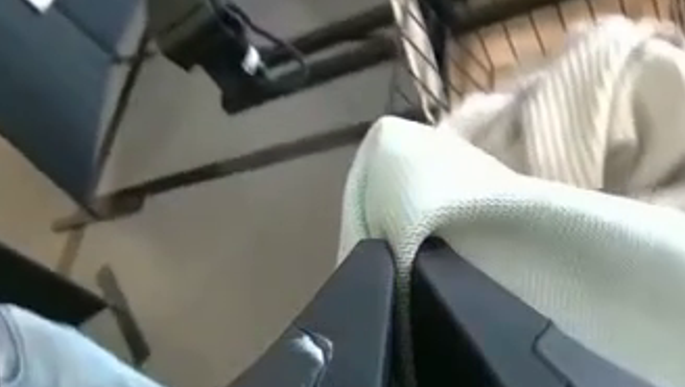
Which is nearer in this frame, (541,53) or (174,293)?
(541,53)

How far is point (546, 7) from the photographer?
65.9 centimetres

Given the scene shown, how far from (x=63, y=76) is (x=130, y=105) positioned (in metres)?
0.284

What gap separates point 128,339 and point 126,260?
0.312 metres

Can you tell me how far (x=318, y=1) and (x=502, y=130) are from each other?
2.085 metres

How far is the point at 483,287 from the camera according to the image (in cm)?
8.6

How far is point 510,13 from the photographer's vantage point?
674 millimetres

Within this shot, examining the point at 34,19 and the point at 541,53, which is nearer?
the point at 541,53

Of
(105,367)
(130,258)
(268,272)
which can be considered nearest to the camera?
(105,367)

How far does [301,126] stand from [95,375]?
1455 millimetres

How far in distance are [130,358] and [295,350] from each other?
2039 millimetres

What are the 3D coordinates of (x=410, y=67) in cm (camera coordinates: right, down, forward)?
(6.4, -11.8, 63.7)

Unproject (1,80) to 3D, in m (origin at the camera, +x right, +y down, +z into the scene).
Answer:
(-1.139, -0.377, 2.257)

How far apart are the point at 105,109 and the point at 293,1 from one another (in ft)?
2.983

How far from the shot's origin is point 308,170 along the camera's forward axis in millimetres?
2018

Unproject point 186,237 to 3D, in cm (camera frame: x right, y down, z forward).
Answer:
(-48.4, 13.5, 213.8)

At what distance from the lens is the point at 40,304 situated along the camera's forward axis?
6.333ft

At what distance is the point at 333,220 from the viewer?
6.084 feet

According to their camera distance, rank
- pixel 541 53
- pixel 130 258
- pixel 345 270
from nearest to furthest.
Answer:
pixel 345 270 → pixel 541 53 → pixel 130 258

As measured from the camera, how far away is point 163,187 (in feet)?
7.677

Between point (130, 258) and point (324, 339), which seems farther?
point (130, 258)

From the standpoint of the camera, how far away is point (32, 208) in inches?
107.33

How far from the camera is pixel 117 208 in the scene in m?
2.416
